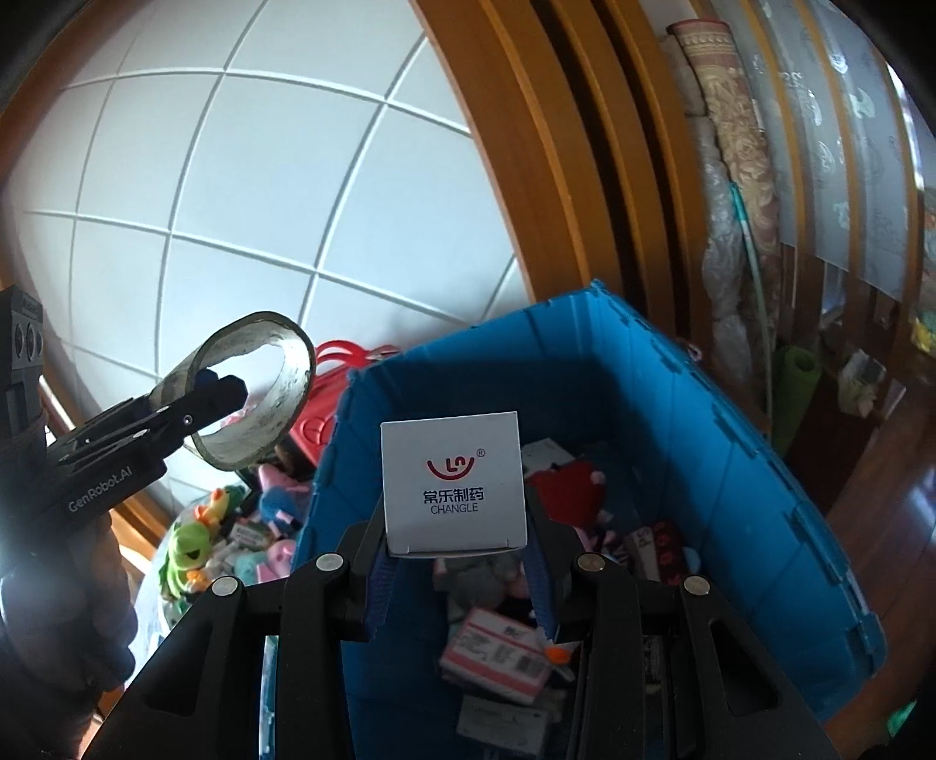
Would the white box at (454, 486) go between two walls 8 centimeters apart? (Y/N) Y
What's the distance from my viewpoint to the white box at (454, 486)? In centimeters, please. 8.9
